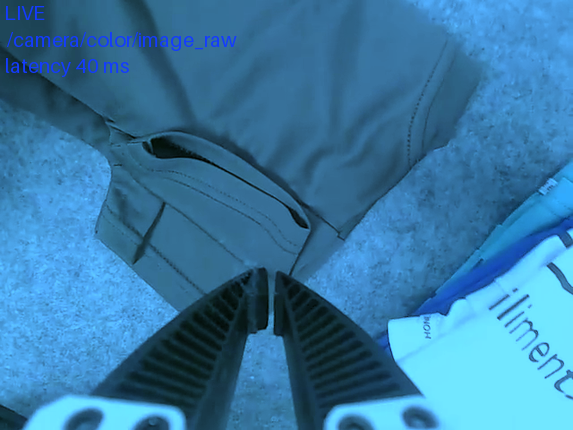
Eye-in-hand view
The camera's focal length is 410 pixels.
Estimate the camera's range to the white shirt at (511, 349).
Approximately 206 millimeters.
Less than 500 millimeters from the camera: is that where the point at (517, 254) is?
yes
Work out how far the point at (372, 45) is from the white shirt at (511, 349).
It comes to 178 millimeters.
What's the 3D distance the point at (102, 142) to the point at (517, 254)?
Around 236 millimeters.
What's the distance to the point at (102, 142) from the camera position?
That's 230 millimeters.
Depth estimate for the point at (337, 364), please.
It's roughly 91 millimeters from the lens.
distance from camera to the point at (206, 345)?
Somewhere near 97 millimeters.
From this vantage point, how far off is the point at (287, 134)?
Close to 237 millimeters.
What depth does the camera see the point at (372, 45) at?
230 millimeters from the camera.
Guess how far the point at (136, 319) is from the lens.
Estimated at 252 millimeters.
